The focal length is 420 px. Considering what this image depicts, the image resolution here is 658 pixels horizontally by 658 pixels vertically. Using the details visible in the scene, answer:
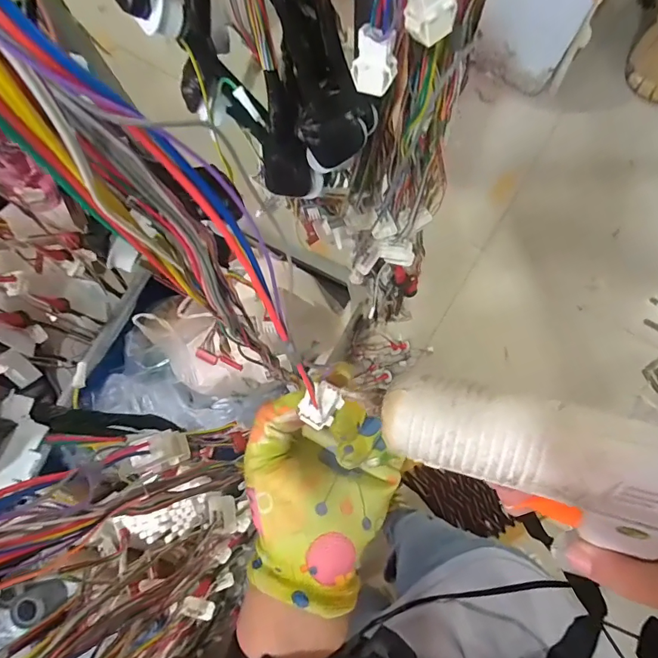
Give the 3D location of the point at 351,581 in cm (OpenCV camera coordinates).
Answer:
(1.4, 14.9, 23.9)

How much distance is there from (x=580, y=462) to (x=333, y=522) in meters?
0.14

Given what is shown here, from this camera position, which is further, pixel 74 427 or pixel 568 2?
pixel 568 2

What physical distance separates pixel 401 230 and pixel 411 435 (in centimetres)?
37.8

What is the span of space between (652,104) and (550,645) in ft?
5.63

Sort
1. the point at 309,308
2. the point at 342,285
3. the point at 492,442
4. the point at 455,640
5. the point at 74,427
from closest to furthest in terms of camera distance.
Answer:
the point at 492,442 < the point at 74,427 < the point at 455,640 < the point at 309,308 < the point at 342,285

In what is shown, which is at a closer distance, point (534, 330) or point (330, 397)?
point (330, 397)

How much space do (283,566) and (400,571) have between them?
18.12 inches

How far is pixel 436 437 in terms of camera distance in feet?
0.57

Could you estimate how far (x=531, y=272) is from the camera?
4.104ft

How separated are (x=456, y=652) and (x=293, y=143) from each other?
42.4 cm

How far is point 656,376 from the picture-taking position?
1.16 meters

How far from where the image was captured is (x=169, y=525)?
766 millimetres

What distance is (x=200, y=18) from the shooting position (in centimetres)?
29.1

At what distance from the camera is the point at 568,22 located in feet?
3.68

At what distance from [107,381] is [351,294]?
1.818 feet

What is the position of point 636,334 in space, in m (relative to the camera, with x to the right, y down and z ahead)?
(0.918, 0.020, 1.186)

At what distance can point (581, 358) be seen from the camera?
1.19 metres

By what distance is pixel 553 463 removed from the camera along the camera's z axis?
156 mm

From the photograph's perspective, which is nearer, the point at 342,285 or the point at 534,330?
the point at 342,285

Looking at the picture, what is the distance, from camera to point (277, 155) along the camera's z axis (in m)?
0.31

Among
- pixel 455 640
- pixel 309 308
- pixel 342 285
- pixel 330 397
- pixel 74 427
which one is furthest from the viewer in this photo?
pixel 342 285

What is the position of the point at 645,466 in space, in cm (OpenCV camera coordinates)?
(12.0, 5.2, 14.7)
